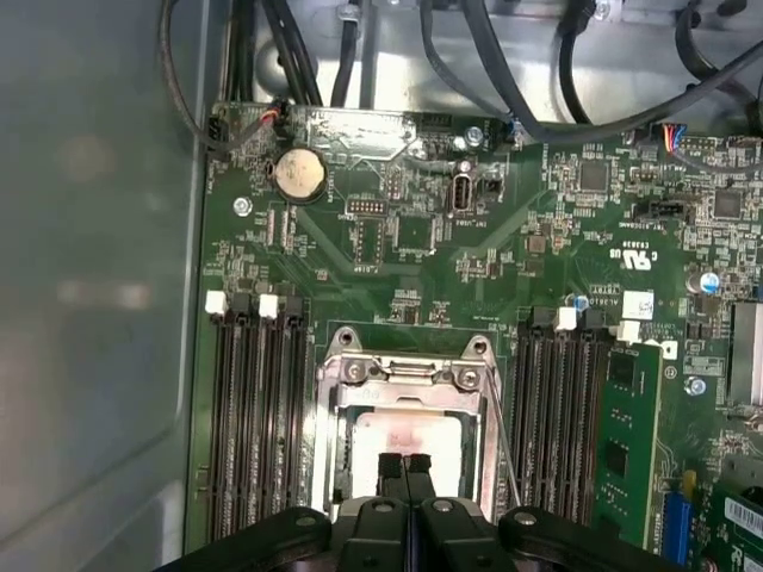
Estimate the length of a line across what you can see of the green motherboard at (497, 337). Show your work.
Real size ≈ 22.5 cm
Edge pixels: (198, 326), (738, 347)
Size in the image = sqrt((738 - 198)^2 + (347 - 326)^2) = 540 px
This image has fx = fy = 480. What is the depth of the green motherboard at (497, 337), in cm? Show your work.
Depth = focal length * real size / size in the image = 480 * 22.5 / 540 = 20.0 cm
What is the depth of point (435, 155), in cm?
19.8
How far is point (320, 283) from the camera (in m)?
0.197
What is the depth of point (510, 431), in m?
0.196
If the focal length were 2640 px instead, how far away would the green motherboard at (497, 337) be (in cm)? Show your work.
Depth = focal length * real size / size in the image = 2640 * 22.5 / 540 = 110.0 cm
